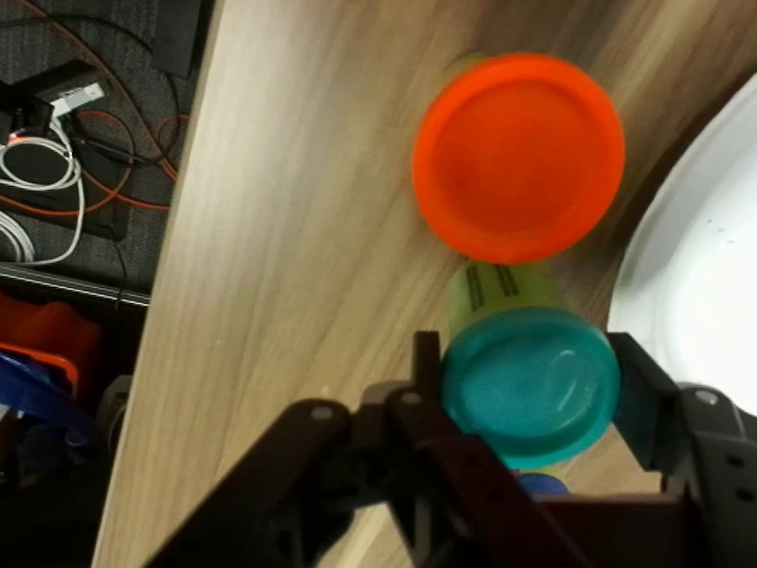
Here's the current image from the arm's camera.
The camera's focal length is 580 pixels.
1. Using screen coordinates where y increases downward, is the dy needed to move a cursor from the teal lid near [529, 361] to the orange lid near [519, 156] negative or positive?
negative
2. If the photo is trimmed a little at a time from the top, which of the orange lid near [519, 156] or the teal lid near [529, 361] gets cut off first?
the orange lid
